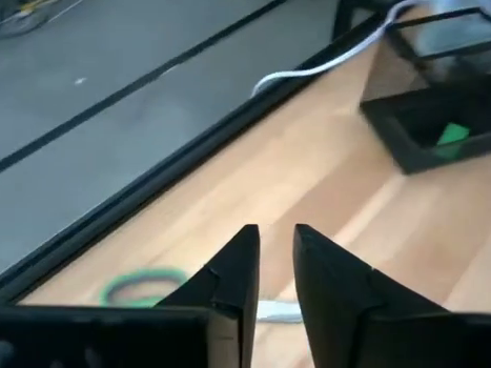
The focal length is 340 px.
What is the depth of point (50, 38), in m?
2.110
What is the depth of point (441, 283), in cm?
27.0
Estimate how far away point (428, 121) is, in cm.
36.3
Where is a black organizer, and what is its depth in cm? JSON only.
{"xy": [463, 100], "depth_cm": 36.5}
